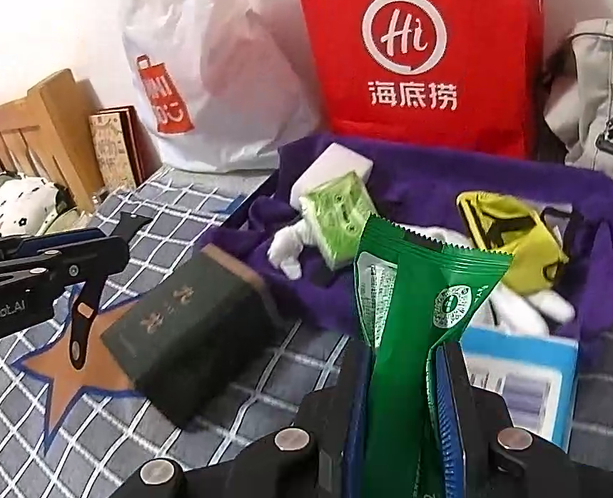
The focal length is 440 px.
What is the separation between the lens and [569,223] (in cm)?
32.5

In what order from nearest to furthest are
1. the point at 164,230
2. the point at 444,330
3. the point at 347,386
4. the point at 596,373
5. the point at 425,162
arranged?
the point at 347,386, the point at 444,330, the point at 596,373, the point at 425,162, the point at 164,230

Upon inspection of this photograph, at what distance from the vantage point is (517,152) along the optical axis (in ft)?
1.27

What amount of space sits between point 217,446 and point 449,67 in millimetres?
373

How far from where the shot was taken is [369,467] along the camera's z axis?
0.10m

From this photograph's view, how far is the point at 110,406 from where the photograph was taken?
1.094 ft

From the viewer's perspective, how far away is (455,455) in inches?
2.83

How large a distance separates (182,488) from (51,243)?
7.05 inches

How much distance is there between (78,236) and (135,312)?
0.365 ft

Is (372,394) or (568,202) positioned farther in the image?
(568,202)

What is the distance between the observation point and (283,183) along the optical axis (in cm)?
47.0

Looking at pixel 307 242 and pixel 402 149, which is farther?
pixel 402 149

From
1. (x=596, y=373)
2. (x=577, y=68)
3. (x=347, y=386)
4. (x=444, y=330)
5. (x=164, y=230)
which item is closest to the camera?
(x=347, y=386)

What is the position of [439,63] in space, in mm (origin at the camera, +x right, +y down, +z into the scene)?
(118, -174, 371)

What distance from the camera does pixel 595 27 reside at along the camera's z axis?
284 mm

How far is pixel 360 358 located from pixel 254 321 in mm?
216

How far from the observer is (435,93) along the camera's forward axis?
1.290 ft

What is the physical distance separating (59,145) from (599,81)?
3.431 ft

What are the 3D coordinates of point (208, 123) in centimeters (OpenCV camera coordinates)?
(-11.6, -13.9, 47.9)

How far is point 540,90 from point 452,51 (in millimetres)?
110

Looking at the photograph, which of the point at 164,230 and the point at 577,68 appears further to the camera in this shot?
the point at 164,230

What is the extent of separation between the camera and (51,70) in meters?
0.96

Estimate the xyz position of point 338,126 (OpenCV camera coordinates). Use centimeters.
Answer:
(3.4, -14.1, 49.6)
